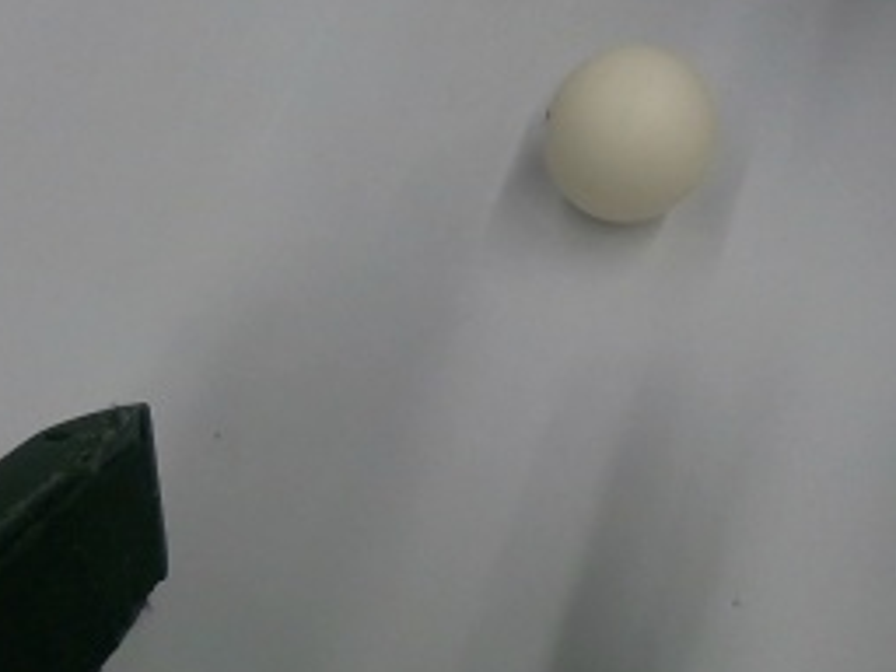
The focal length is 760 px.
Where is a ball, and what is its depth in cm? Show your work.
Position in the image: (628, 134)
Opposite edges: (628, 47), (628, 222)
Size in the image = 222 - 47 = 175 px
True size ~ 3.9 cm
Depth = focal length * true size / size in the image = 760 * 3.9 / 175 = 16.9 cm
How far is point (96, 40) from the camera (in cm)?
25.2
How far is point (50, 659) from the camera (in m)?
0.07
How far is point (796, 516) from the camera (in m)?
0.17
